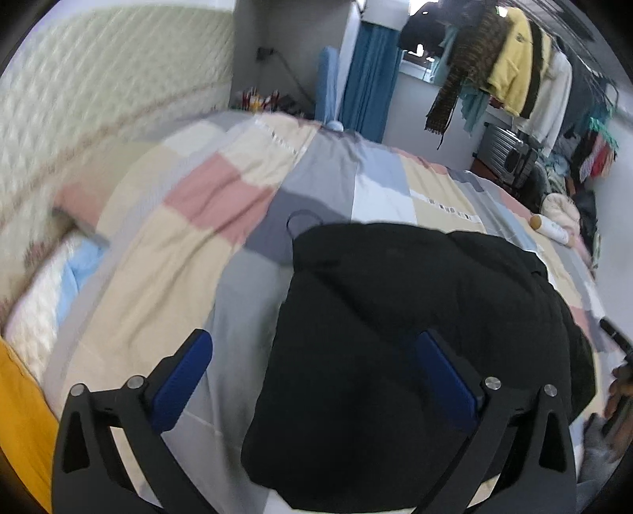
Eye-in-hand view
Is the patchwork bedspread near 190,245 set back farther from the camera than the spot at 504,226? no
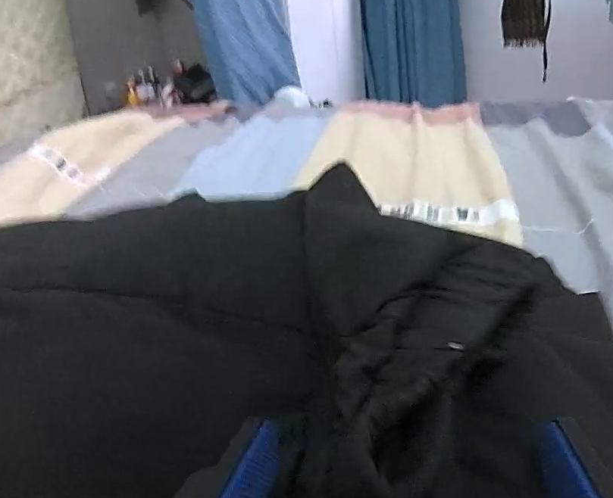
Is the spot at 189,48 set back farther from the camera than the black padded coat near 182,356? yes
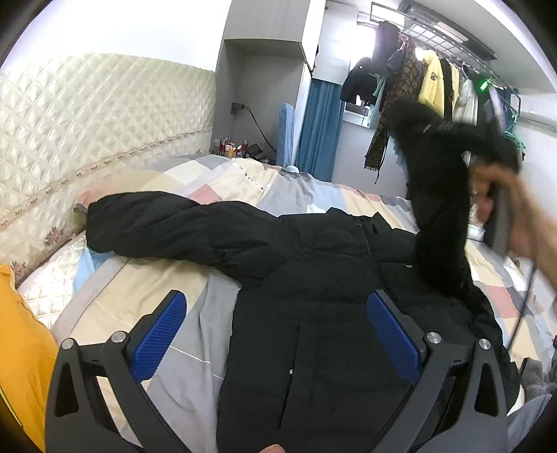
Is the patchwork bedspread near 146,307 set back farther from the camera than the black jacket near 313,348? yes
